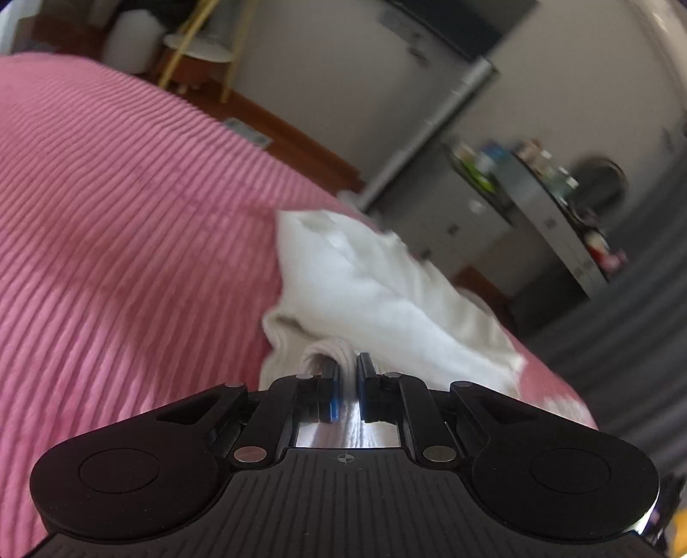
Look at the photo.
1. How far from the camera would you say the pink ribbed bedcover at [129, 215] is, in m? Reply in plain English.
The pink ribbed bedcover at [129, 215] is at a depth of 0.249 metres.
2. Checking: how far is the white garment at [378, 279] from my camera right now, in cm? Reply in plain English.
The z-distance from the camera to the white garment at [378, 279] is 40.9 centimetres.
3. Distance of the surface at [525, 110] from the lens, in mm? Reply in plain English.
The range from the camera to the surface at [525, 110] is 1279 millimetres.
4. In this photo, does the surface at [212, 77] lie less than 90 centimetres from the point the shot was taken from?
No
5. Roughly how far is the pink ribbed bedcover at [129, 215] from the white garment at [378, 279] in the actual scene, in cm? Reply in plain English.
Straight-line distance, the pink ribbed bedcover at [129, 215] to the white garment at [378, 279]: 30.0 centimetres.
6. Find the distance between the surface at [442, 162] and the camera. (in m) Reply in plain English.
The surface at [442, 162] appears at a camera distance of 1.319 metres.
